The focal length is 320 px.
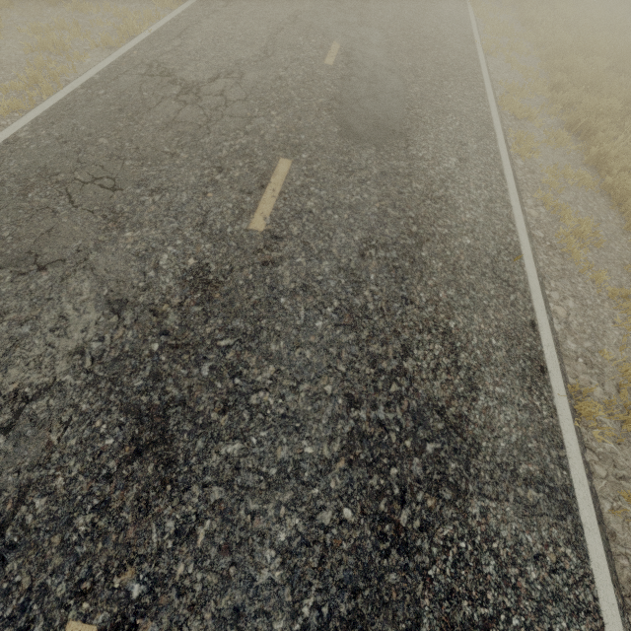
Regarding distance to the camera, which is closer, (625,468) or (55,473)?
(55,473)

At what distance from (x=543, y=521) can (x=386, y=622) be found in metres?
1.56

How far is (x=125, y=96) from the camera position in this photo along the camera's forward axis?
195 inches

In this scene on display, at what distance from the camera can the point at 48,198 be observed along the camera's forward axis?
362 cm

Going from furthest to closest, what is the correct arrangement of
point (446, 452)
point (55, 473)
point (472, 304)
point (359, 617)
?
point (472, 304) → point (446, 452) → point (55, 473) → point (359, 617)

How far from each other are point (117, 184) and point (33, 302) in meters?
1.76

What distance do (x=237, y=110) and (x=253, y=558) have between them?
5797 millimetres

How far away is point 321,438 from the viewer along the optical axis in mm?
2645

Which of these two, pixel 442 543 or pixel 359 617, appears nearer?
pixel 359 617

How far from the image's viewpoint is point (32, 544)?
6.69 feet

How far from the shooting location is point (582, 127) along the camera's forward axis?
7074mm

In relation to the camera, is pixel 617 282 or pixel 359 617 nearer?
pixel 359 617

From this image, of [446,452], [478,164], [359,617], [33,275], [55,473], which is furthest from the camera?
[478,164]

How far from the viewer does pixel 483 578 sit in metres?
2.34

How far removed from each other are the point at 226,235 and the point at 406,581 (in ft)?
11.7

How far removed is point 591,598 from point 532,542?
1.70 feet

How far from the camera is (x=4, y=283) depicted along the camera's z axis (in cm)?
299

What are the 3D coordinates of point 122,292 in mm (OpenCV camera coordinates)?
(-1884, -226, 3084)

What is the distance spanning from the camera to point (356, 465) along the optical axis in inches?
102

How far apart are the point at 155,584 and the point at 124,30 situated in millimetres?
8788

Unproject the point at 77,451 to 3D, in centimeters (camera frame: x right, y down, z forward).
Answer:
(-177, 101, 234)

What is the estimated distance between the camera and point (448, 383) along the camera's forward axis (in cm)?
313

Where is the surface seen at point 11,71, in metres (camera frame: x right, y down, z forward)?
(-5.03, -4.04, 5.22)
